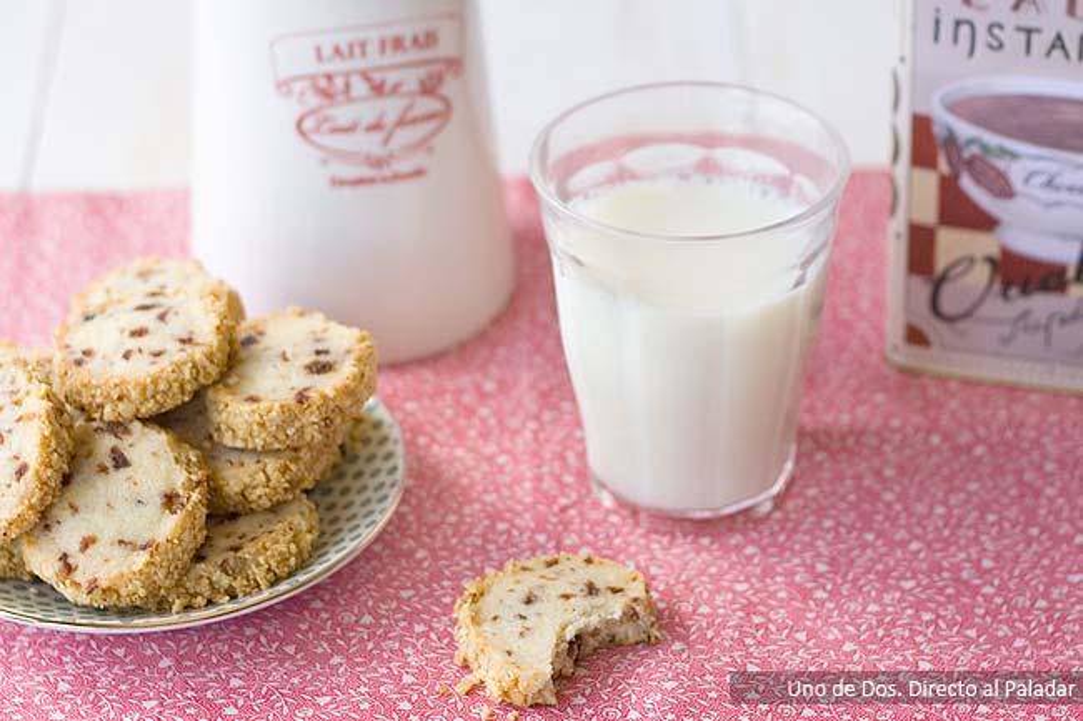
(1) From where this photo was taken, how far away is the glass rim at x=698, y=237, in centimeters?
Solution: 56.6 cm.
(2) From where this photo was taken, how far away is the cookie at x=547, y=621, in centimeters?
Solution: 56.7 cm.
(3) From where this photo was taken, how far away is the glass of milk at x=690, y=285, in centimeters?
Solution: 57.7 cm.
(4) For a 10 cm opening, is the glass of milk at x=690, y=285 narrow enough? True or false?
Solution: True.
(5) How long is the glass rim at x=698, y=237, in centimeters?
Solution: 7.6 cm.
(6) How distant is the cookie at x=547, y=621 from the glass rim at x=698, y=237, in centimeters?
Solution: 9.4 cm.
